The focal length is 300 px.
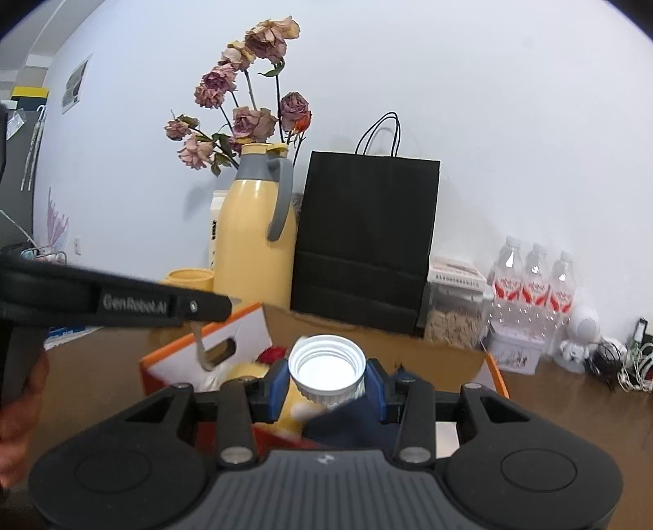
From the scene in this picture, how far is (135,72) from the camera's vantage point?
2.637 ft

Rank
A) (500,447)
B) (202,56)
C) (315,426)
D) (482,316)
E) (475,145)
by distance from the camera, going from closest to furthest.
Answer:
(500,447), (315,426), (482,316), (475,145), (202,56)

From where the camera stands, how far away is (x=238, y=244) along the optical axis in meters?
0.451

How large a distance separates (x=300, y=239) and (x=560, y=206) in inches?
21.29

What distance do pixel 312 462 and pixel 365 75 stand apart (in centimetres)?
72.7

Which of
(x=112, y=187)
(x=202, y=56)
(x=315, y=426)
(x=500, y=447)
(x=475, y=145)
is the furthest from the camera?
(x=112, y=187)

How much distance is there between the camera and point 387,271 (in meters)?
0.521

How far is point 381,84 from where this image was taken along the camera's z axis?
1.779 feet

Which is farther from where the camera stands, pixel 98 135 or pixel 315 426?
pixel 98 135

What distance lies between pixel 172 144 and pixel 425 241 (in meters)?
0.823

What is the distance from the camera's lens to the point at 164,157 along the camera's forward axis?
0.813m

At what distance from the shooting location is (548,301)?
0.471 metres

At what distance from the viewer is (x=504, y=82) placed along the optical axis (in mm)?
440

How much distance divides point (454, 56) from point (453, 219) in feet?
1.244

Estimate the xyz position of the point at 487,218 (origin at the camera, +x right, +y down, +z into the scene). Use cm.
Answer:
(31.9, -15.2, 53.4)

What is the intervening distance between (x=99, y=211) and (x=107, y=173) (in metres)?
0.172

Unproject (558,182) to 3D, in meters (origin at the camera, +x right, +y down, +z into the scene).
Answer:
(0.470, -0.228, 0.453)

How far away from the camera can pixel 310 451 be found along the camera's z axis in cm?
5.8

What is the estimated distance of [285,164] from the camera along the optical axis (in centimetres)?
39.9

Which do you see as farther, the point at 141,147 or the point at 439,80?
the point at 141,147

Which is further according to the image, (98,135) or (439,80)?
(98,135)

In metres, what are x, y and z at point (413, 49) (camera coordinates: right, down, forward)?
(0.192, -0.543, 0.491)

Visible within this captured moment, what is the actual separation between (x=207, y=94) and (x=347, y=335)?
54.7 cm
